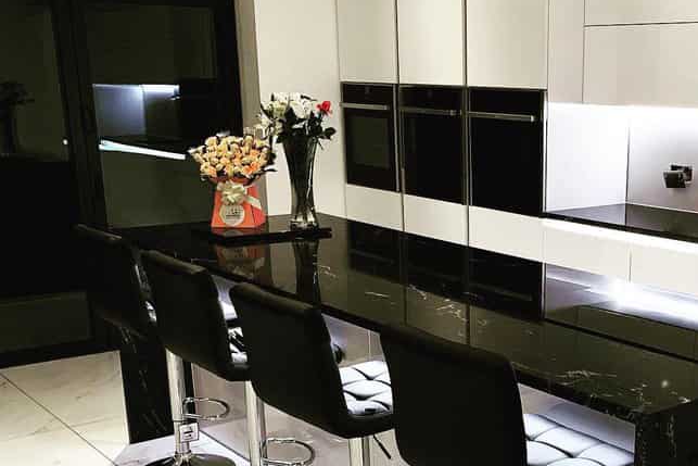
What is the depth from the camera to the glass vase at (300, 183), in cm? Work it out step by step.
Edges: (301, 137), (301, 230)
Physical size across the view ~ 37.6 cm
Apparent size = 230 - 137 = 93 px
Focal length ~ 1030 px
Depth = focal length * physical size / apparent size = 1030 * 37.6 / 93 = 416.4 cm
